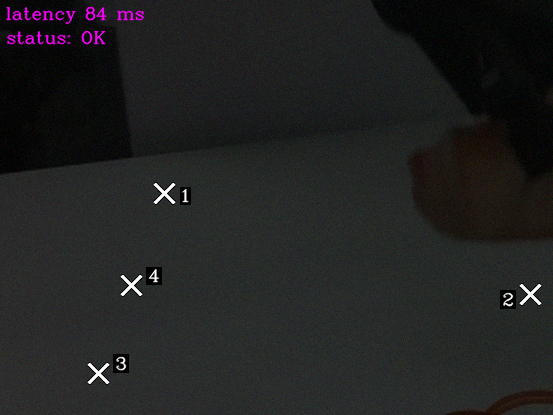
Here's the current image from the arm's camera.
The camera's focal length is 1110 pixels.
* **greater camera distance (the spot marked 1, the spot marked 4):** the spot marked 1
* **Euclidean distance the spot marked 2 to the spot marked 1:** 327 millimeters
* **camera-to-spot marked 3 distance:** 527 millimeters
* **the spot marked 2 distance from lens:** 571 millimeters
